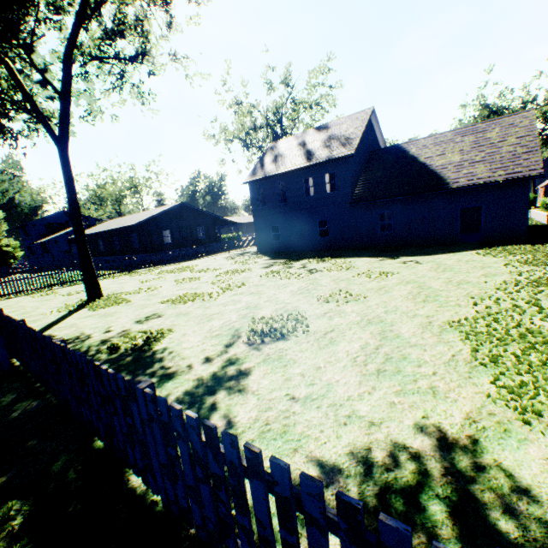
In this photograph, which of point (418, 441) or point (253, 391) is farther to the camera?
point (253, 391)

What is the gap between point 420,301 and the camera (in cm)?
751

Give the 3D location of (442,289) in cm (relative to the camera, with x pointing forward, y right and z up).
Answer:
(833, 511, -48)

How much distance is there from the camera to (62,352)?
382 centimetres

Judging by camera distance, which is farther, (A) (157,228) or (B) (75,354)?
(A) (157,228)

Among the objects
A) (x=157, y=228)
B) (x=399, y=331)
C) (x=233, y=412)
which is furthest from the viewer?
(x=157, y=228)

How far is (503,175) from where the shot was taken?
15523mm

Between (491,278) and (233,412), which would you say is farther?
(491,278)

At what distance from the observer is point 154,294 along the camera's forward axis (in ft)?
42.7

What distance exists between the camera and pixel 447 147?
19.4 m

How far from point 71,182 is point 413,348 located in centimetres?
1505

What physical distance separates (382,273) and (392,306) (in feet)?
14.6

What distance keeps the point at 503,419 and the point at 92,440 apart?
17.0ft

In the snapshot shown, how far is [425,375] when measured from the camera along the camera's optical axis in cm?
421

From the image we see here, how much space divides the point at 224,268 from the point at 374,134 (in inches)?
729

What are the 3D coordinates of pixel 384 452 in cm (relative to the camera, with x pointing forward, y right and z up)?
(295, 119, -192)

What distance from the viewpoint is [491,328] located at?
546 centimetres

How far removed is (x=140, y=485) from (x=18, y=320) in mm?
4664

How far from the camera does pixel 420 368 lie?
440 cm

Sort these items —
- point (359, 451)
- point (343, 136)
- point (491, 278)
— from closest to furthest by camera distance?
point (359, 451) < point (491, 278) < point (343, 136)

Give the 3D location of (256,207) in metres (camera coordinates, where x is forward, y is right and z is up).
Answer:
(26.72, -1.71, 6.47)

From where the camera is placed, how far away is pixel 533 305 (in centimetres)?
625

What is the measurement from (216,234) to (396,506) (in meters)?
38.2
